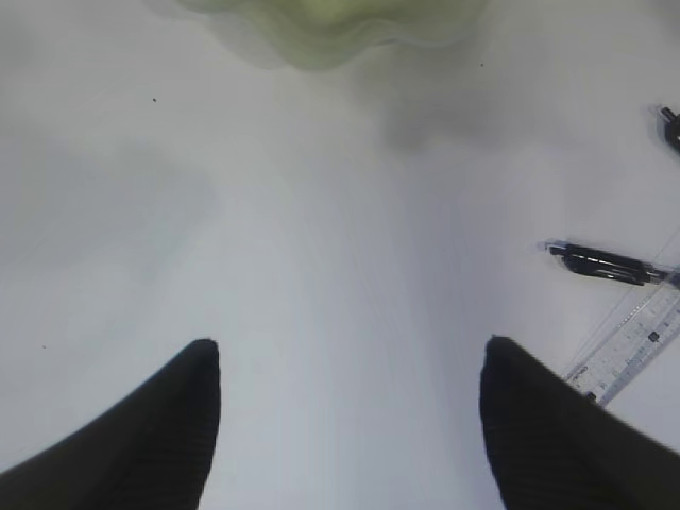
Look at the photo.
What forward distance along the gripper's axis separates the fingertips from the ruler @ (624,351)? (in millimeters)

approximately 164 mm

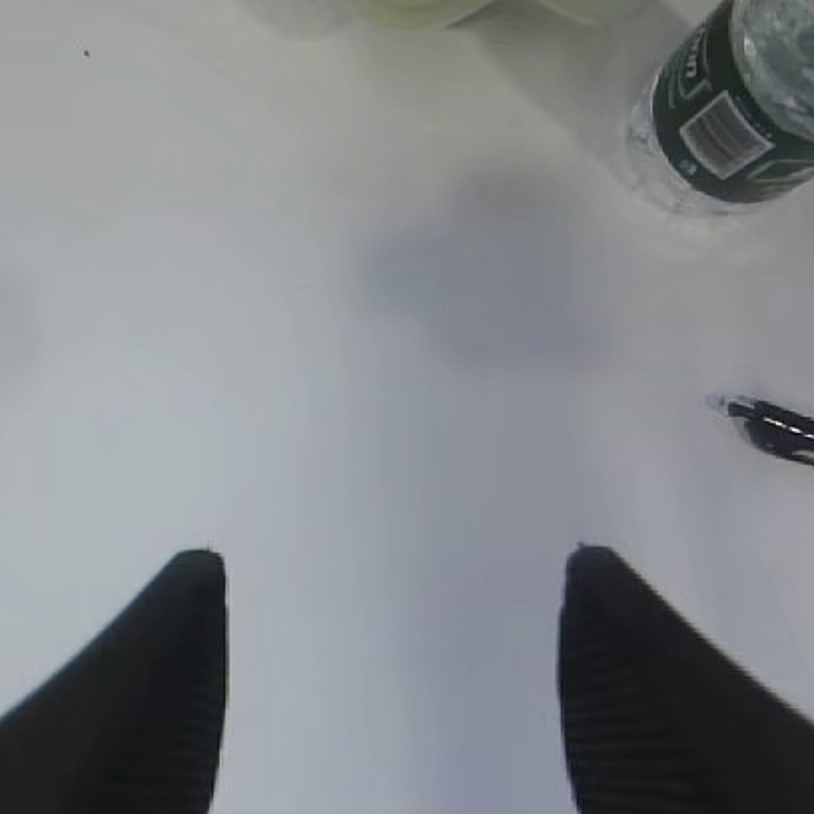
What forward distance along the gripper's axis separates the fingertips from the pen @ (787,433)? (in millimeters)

approximately 205 mm

